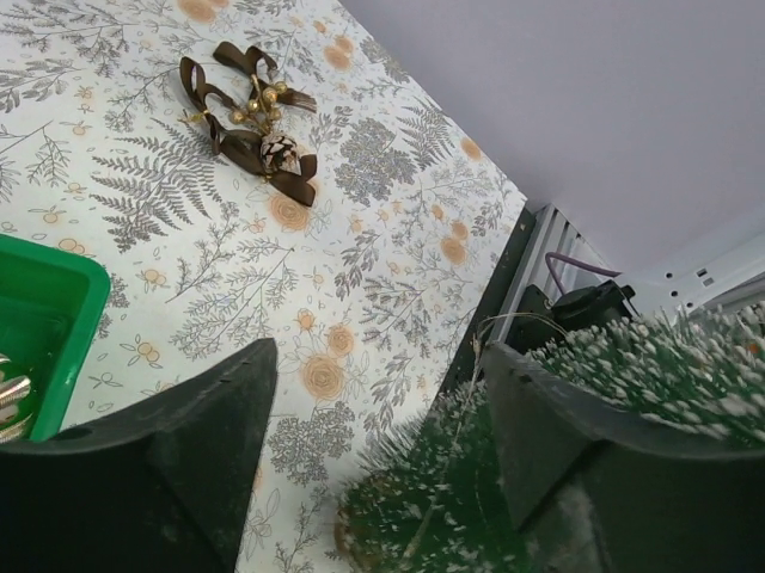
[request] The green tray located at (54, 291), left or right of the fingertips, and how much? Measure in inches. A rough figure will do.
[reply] That's 8 in to the left.
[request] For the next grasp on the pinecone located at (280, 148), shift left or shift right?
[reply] From what I can see, left.
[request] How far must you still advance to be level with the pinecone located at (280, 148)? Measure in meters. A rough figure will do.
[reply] That'd be 0.31 m.
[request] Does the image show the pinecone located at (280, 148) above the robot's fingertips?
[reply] Yes.
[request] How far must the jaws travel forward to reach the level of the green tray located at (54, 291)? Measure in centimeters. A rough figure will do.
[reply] Roughly 11 cm ahead of the tips.
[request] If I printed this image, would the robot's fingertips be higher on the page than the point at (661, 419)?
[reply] Yes.
